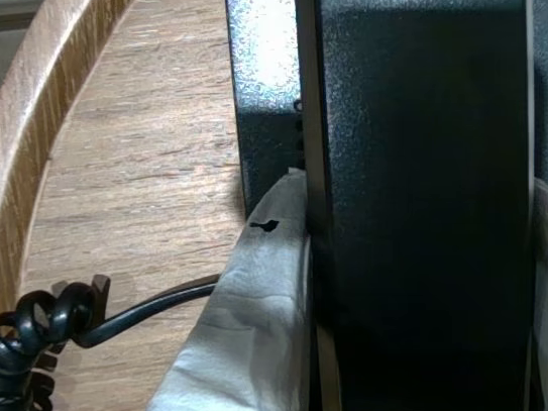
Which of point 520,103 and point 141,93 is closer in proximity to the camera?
point 520,103

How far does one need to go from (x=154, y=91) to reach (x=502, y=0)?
0.108 m

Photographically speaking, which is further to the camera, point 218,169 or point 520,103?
point 218,169

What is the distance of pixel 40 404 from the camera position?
20.0 centimetres

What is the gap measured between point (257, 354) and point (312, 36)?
0.178ft

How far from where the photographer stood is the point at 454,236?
0.112m

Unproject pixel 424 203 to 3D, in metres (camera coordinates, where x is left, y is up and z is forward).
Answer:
(-0.027, 0.000, 0.112)

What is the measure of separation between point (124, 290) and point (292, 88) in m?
0.085

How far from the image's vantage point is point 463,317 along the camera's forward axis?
0.114m

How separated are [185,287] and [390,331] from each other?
7.8 centimetres

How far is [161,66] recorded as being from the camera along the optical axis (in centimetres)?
18.7

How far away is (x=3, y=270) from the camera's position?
0.634ft

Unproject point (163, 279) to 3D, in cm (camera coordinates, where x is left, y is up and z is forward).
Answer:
(3.0, -2.1, 19.4)

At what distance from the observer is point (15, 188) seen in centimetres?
19.2

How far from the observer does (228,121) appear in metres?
0.186

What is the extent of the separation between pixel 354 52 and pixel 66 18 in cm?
10.4

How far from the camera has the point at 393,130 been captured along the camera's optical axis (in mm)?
112

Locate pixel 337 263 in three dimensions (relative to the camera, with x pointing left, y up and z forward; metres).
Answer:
(-0.012, -0.010, 0.115)

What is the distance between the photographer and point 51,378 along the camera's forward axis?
0.201 metres

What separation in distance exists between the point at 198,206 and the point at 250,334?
9.6 cm

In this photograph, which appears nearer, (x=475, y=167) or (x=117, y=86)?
(x=475, y=167)
